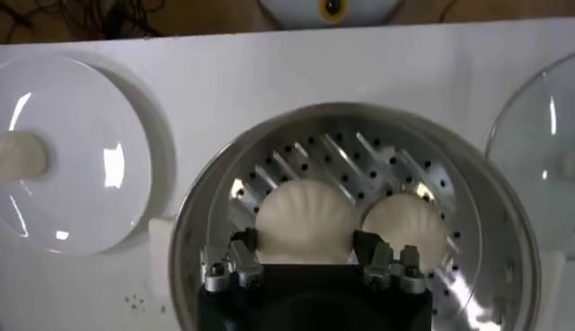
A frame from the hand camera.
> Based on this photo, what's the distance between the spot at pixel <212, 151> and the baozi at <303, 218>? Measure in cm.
The distance is about 28 cm.
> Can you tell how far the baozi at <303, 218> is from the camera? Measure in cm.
22 cm or so.
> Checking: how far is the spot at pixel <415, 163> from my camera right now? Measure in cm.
28 cm, roughly.
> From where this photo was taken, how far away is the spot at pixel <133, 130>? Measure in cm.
The spot at pixel <133, 130> sits about 45 cm away.
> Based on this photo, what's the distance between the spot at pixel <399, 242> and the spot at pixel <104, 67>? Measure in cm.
48 cm
